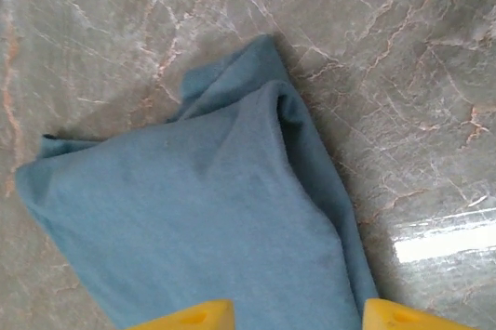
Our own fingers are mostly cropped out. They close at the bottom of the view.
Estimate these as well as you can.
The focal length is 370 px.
### In the approach direction, what's the distance between the fingertips and the fabric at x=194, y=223?
About 8 centimetres, forward only.

### My fingers vs the fabric: how far apart, left to right?
5 centimetres left to line up with the fabric.

